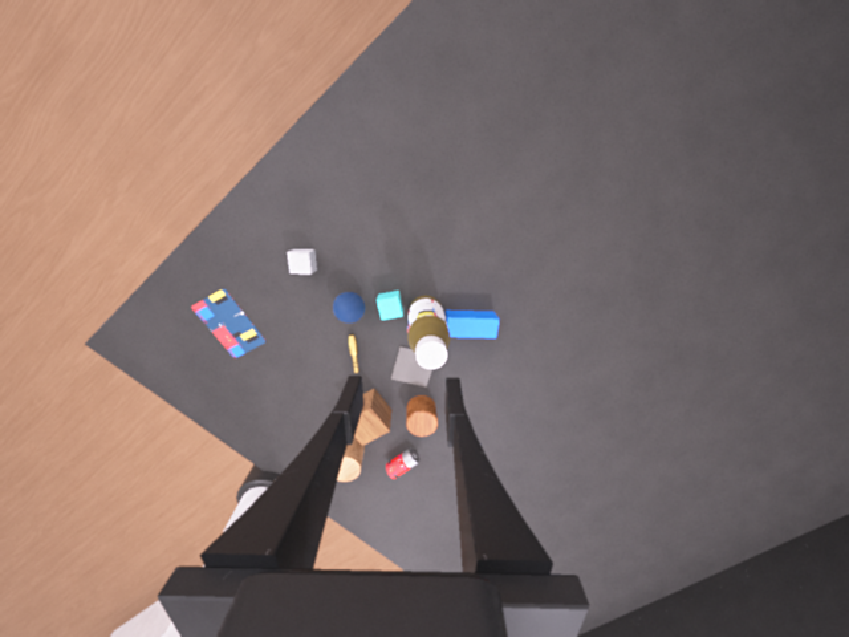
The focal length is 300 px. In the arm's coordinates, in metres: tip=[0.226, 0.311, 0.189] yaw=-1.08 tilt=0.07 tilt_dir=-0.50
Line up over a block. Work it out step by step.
Block: pixel (390, 305)
Going straight down, the gripper lands at: (408, 271)
Error right in the picture: about -0.022 m
Error up in the picture: about -0.038 m
Picture right, in the arm's axes = (cos(yaw), sin(yaw)) = (cos(-1.08), sin(-1.08)) = (0.471, -0.882)
Picture up, in the arm's axes = (-sin(yaw), cos(yaw)) = (0.882, 0.471)
Move = error right * picture right + error up * picture up = -0.022 * (0.471, -0.882) + (-0.038) * (0.882, 0.471) = (-0.044, 0.002) m
New position = tip + move = (0.226, 0.311) + (-0.044, 0.002) = (0.182, 0.313) m
Length of the move = sqrt((-0.044)^2 + 0.002^2) = 0.044 m
Already lined up (within 0.02 m)? 0.044 >= 0.02, so no
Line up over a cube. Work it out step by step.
Cube: pixel (301, 260)
Going straight down, the gripper lands at: (408, 271)
Error right in the picture: about -0.123 m
Error up in the picture: about 0.017 m
Picture right, in the arm's axes = (cos(yaw), sin(yaw)) = (cos(-1.08), sin(-1.08)) = (0.471, -0.882)
Picture up, in the arm's axes = (-sin(yaw), cos(yaw)) = (0.882, 0.471)
Move = error right * picture right + error up * picture up = -0.123 * (0.471, -0.882) + 0.017 * (0.882, 0.471) = (-0.043, 0.116) m
New position = tip + move = (0.226, 0.311) + (-0.043, 0.116) = (0.183, 0.427) m
Length of the move = sqrt((-0.043)^2 + 0.116^2) = 0.124 m
Already lined up (within 0.02 m)? 0.124 >= 0.02, so no
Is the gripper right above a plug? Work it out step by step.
Plug: pixel (353, 351)
Going straight down, the gripper lands at: (408, 271)
Error right in the picture: about -0.075 m
Error up in the picture: about -0.109 m
Picture right, in the arm's axes = (cos(yaw), sin(yaw)) = (cos(-1.08), sin(-1.08)) = (0.471, -0.882)
Picture up, in the arm's axes = (-sin(yaw), cos(yaw)) = (0.882, 0.471)
Move = error right * picture right + error up * picture up = -0.075 * (0.471, -0.882) + (-0.109) * (0.882, 0.471) = (-0.131, 0.015) m
New position = tip + move = (0.226, 0.311) + (-0.131, 0.015) = (0.095, 0.326) m
Length of the move = sqrt((-0.131)^2 + 0.015^2) = 0.132 m
Lined up (within 0.02 m)? 0.132 >= 0.02, so no
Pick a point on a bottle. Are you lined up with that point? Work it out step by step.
Bottle: pixel (429, 332)
Going straight down, the gripper lands at: (408, 271)
Error right in the picture: about 0.021 m
Error up in the picture: about -0.041 m
Picture right, in the arm's axes = (cos(yaw), sin(yaw)) = (cos(-1.08), sin(-1.08)) = (0.471, -0.882)
Picture up, in the arm's axes = (-sin(yaw), cos(yaw)) = (0.882, 0.471)
Move = error right * picture right + error up * picture up = 0.021 * (0.471, -0.882) + (-0.041) * (0.882, 0.471) = (-0.026, -0.038) m
New position = tip + move = (0.226, 0.311) + (-0.026, -0.038) = (0.200, 0.273) m
Length of the move = sqrt((-0.026)^2 + (-0.038)^2) = 0.046 m
Lined up (within 0.02 m)? 0.046 >= 0.02, so no
